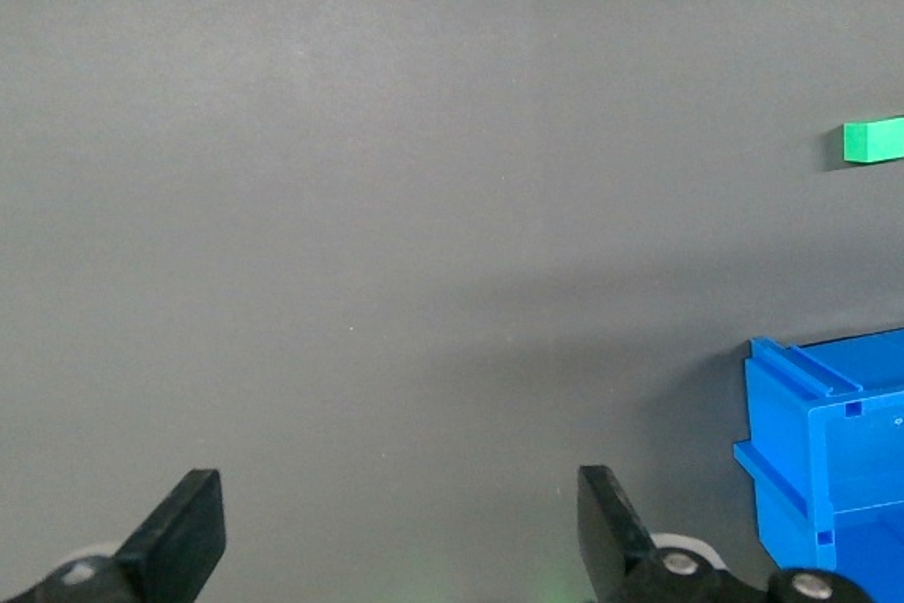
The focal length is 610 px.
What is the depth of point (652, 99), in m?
0.57
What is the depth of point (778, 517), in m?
0.59
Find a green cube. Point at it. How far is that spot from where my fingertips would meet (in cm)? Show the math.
Where the fingertips would meet: pixel (402, 508), depth ≈ 16.4 cm
Green cube: pixel (868, 140), depth ≈ 55.3 cm
Forward = object depth − fingertip depth = 55.3 − 16.4 = 38.9 cm
Right of the fingertips ≈ 40.2 cm
Down from the fingertips ≈ -18.7 cm
Total distance = √(forward² + right² + down²) = √(38.9² + 40.2² + (-18.7)²) = 59.0 cm
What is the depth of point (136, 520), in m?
0.67
